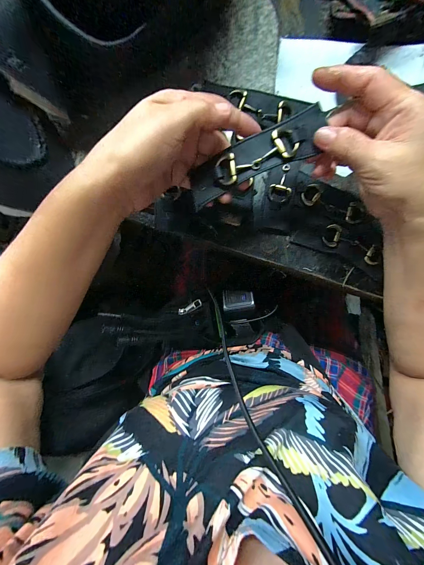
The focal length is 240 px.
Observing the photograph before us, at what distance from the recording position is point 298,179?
10.92 inches

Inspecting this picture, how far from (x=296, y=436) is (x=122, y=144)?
10.47 inches

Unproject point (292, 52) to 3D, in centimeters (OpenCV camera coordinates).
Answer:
(9.0, -25.5, 26.6)

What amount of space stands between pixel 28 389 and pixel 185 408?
0.145 metres

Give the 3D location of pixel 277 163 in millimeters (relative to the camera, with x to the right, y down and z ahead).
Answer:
(56, -102, 205)

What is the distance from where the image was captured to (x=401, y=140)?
180 mm

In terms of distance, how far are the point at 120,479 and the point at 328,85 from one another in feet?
1.117

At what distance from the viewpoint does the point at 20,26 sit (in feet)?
0.618

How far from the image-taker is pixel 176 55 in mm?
256

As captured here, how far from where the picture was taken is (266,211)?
286 millimetres

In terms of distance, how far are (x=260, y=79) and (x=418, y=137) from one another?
0.578 ft

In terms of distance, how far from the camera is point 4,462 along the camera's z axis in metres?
0.156

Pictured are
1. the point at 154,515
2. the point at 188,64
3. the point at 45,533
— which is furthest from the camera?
the point at 188,64

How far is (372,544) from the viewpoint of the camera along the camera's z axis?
14.6cm

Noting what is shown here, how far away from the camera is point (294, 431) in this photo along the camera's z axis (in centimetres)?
20.9

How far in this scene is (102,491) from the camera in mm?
168

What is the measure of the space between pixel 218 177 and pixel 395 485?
0.283 meters

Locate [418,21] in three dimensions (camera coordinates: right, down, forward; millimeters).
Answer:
(216, -273, 251)

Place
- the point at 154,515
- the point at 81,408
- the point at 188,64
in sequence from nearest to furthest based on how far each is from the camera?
the point at 154,515
the point at 188,64
the point at 81,408

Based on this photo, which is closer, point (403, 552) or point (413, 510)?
point (403, 552)

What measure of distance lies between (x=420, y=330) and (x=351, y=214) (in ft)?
0.465

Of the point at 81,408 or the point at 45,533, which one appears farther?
the point at 81,408

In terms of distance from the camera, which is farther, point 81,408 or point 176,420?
point 81,408
